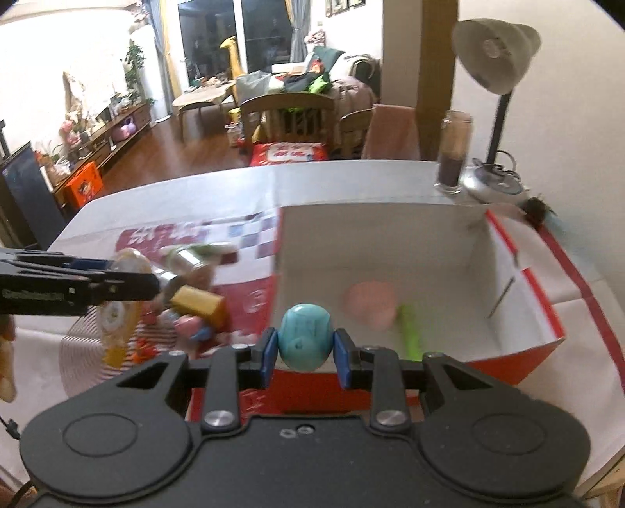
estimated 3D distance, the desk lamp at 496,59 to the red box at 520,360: 18 inches
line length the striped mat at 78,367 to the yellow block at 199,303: 9 inches
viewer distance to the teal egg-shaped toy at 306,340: 5 inches
